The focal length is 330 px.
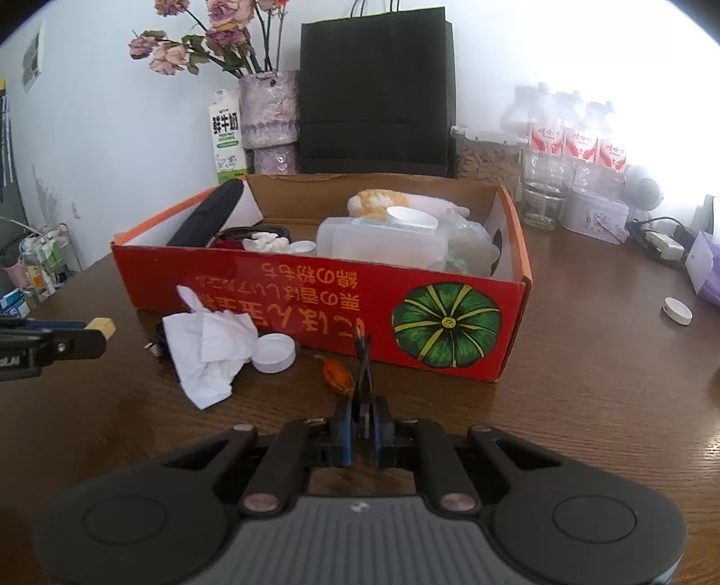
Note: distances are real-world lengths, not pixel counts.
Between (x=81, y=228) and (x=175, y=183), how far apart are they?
865mm

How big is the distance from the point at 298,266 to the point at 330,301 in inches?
1.08

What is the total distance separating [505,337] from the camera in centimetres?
17.0

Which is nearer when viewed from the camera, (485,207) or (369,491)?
(369,491)

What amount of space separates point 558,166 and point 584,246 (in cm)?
15.5

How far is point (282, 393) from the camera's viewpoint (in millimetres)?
195

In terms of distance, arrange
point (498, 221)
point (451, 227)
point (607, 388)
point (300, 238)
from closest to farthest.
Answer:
point (607, 388) < point (451, 227) < point (498, 221) < point (300, 238)

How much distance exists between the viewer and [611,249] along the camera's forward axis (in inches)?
14.65

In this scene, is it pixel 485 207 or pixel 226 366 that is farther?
pixel 485 207

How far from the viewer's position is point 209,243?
0.881ft

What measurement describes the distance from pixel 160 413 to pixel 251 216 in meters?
0.31

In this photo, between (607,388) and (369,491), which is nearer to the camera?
(369,491)

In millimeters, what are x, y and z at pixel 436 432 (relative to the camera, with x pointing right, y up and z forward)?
(21, -30, 89)

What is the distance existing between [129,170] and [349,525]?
1.25 meters

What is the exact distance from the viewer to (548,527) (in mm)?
44

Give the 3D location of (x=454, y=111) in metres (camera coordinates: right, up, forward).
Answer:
(0.159, 0.364, 0.471)

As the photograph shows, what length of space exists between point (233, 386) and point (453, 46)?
61.2 centimetres

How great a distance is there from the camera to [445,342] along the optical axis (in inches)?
7.26

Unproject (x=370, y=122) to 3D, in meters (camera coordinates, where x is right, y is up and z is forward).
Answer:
(0.015, 0.324, 0.463)

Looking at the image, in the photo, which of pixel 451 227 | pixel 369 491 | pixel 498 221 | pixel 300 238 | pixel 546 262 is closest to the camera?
pixel 369 491

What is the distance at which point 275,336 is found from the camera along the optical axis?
217 millimetres

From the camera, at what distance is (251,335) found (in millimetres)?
210

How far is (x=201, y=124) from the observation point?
0.68 metres
